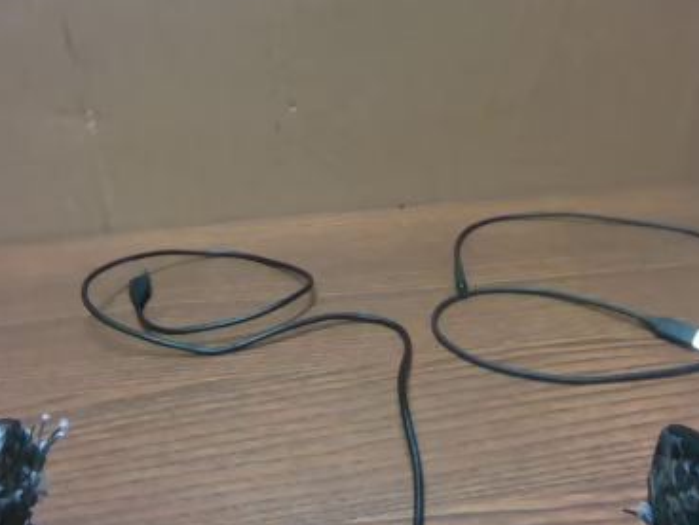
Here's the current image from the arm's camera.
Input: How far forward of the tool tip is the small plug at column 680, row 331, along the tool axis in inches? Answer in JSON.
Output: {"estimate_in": 10.8}
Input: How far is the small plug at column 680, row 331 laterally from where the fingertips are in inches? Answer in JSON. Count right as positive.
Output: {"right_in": 8.6}
